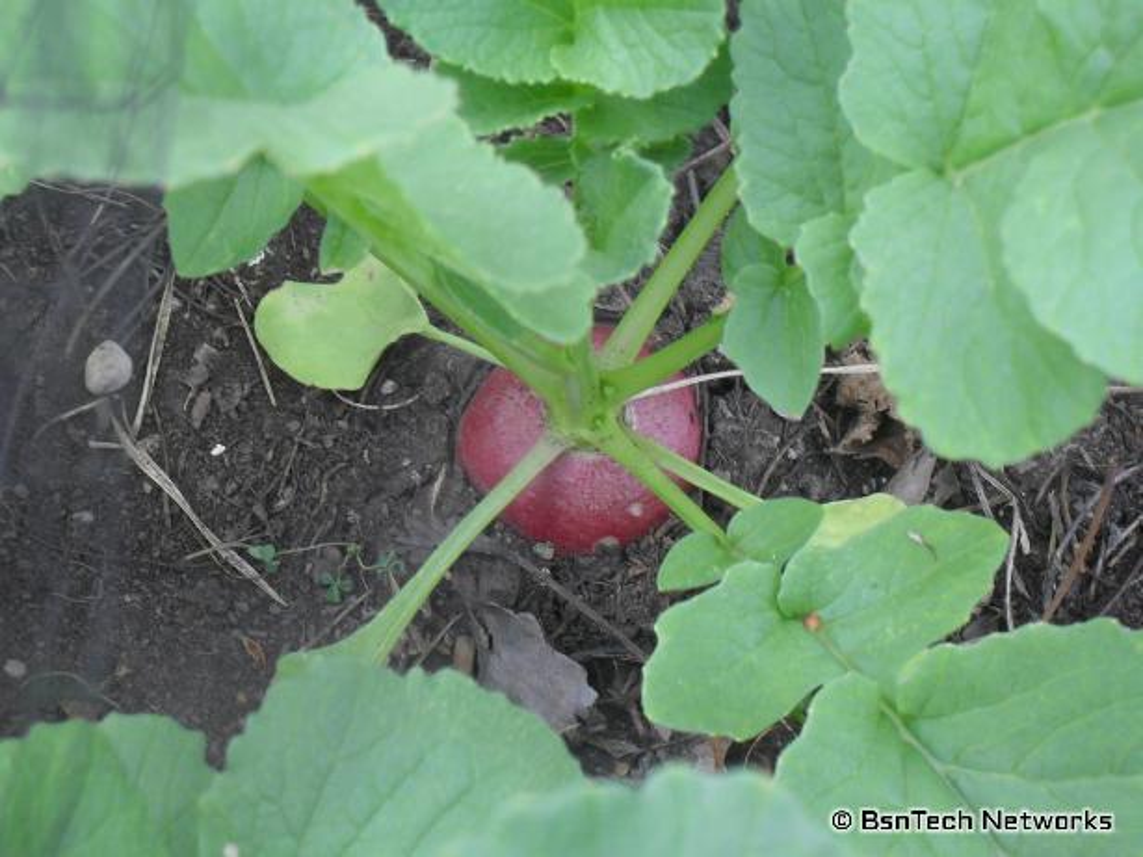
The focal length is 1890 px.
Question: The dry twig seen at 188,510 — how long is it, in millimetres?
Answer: 43 millimetres.

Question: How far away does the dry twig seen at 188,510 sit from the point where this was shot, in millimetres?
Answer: 322 millimetres.

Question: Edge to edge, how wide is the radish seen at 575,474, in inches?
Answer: 1.6 inches.

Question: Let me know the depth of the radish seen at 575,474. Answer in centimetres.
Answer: 31.7 centimetres.

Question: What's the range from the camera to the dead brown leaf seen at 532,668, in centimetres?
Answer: 32.3 centimetres.

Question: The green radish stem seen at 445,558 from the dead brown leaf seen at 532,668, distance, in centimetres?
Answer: 3.9 centimetres.

